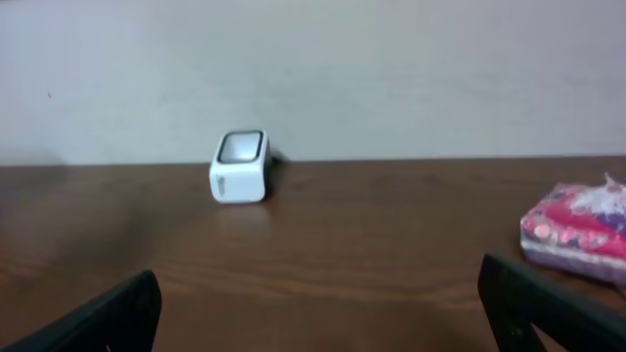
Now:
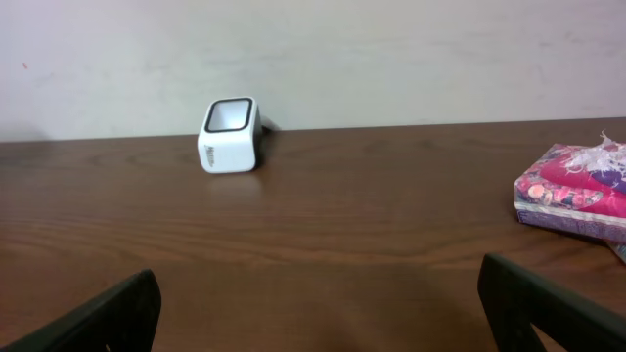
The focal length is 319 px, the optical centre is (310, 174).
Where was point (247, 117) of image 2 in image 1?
[258, 149]
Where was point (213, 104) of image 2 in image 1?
[225, 135]
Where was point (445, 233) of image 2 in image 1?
[452, 270]
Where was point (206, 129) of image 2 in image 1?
[218, 160]
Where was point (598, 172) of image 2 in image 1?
[602, 215]
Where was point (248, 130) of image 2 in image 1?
[259, 162]
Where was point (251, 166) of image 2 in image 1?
[261, 197]
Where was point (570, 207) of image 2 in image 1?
[576, 249]
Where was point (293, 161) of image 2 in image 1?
[302, 193]
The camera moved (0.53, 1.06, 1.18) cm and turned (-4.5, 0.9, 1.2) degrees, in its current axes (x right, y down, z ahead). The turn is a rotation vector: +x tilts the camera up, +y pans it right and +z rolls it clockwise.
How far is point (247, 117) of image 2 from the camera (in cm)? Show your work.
Match in image 1: (258, 149)
Lens distortion: small
With the camera's turn undone = (258, 149) rotated by (4.5, -0.9, -1.2) degrees = (252, 125)
Shift in y = 125 − 117 = 8 px, too small to triangulate
Depth ≈ 50.4 cm
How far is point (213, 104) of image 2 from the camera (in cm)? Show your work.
Match in image 1: (225, 135)
Lens distortion: small
With the camera's turn undone = (225, 135) rotated by (4.5, -0.9, -1.2) degrees = (217, 111)
Shift in y = 111 − 104 = 7 px, too small to triangulate
Depth ≈ 54.1 cm
